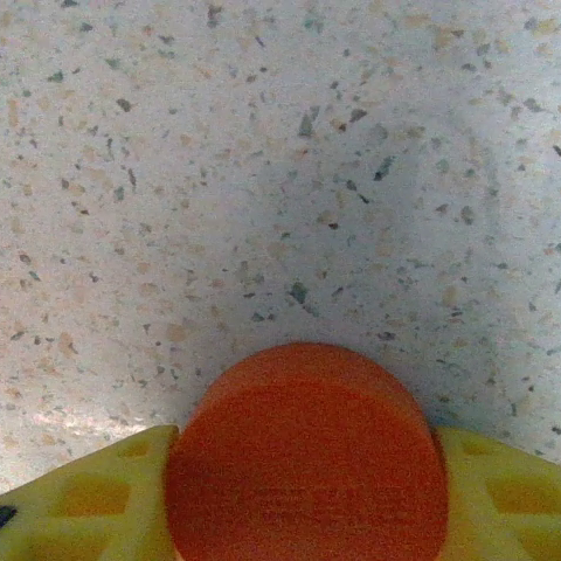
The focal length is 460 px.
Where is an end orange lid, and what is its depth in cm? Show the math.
Pixel: (304, 458)
Edge pixels: (171, 452), (438, 452)
Size in the image = 438 - 171 = 267 px
Physical size: about 4.4 cm
Distance = focal length * physical size / size in the image = 460 * 4.4 / 267 = 7.6 cm
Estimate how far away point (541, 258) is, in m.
0.09
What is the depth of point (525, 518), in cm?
5.9
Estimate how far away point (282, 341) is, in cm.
9.2
